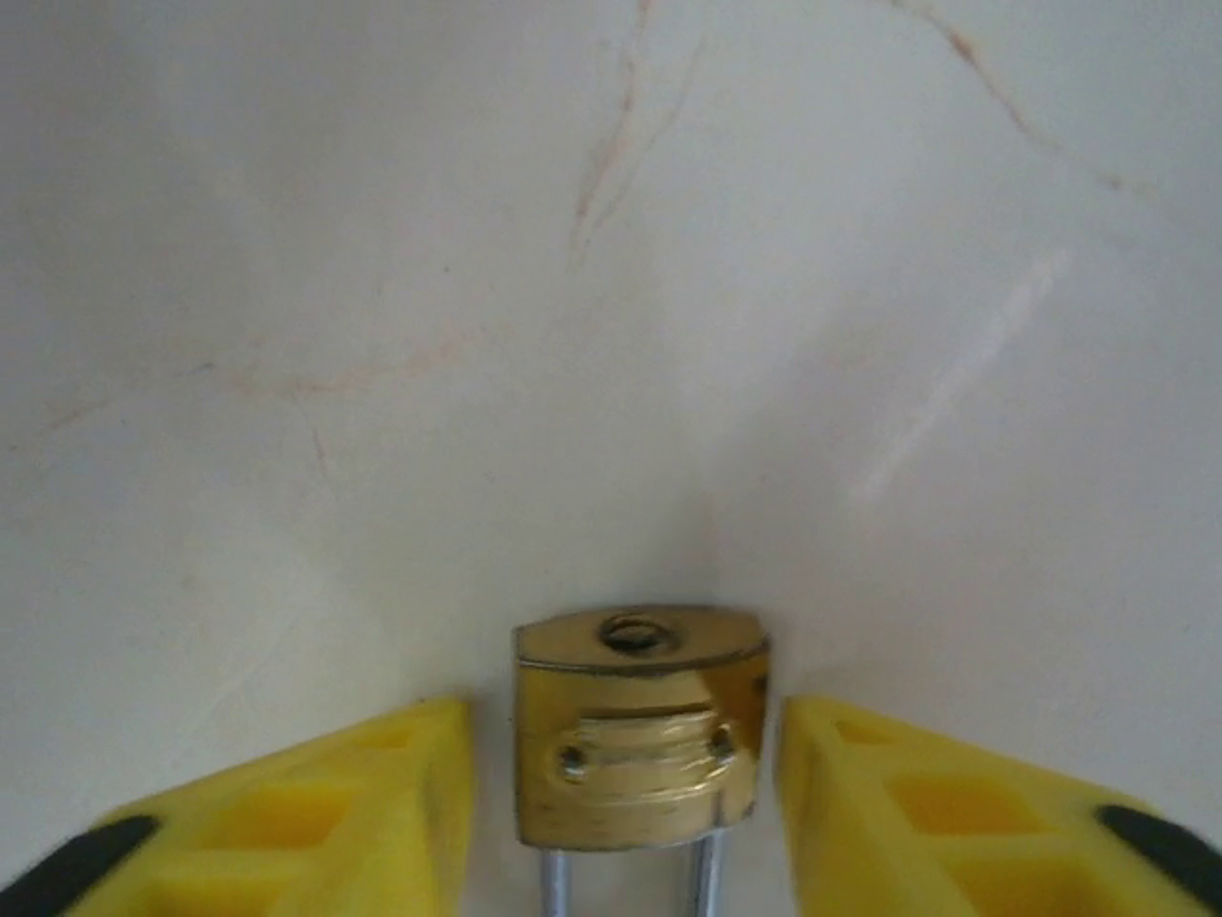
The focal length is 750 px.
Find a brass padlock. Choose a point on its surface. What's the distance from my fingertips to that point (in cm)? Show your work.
Where the fingertips would meet: pixel (624, 737), depth ≈ 9.4 cm
Brass padlock: pixel (642, 711), depth ≈ 8.1 cm
Forward = object depth - fingertip depth = 8.1 - 9.4 = -1.3 cm
Right of the fingertips ≈ 0.2 cm
Down from the fingertips ≈ -0.7 cm
Total distance = sqrt(forward^2 + right^2 + down^2) = sqrt((-1.3)^2 + 0.2^2 + (-0.7)^2) = 1.5 cm
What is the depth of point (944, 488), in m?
0.092
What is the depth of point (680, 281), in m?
0.084
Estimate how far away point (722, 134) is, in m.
0.080
